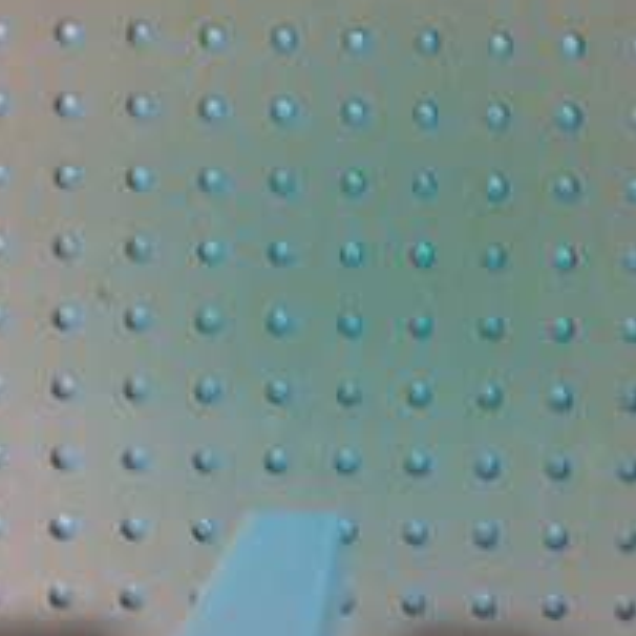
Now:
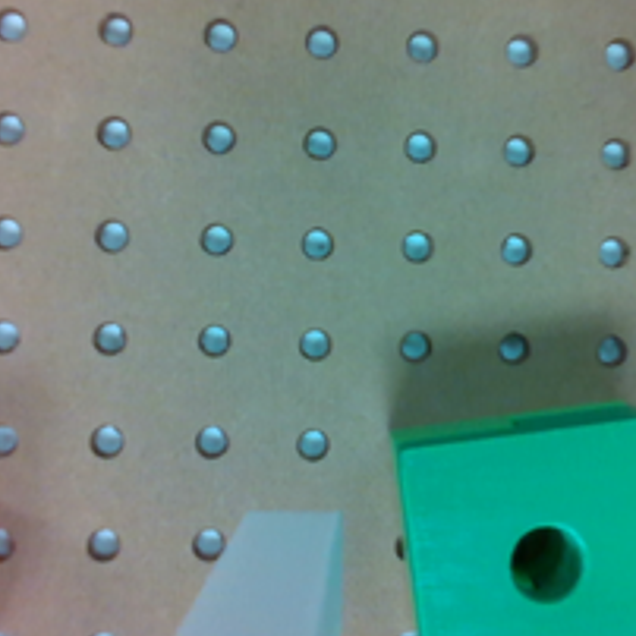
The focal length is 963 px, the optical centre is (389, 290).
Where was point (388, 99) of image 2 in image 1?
out of view
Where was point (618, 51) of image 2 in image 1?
out of view
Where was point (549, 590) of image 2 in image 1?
out of view
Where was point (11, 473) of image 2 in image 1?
out of view
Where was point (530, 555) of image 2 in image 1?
out of view
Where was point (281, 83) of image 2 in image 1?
out of view
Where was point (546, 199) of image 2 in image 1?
out of view
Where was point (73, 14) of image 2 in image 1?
[603, 391]
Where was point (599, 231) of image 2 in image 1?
out of view
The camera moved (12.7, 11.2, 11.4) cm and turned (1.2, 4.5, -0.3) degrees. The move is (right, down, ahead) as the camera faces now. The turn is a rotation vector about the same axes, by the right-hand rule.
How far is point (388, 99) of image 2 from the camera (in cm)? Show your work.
Same point in image 1: out of view, so can't triangulate
Depth by eye: about 24.5 cm
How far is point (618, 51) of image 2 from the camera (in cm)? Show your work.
Same point in image 1: out of view, so can't triangulate
Depth by eye: about 25.0 cm
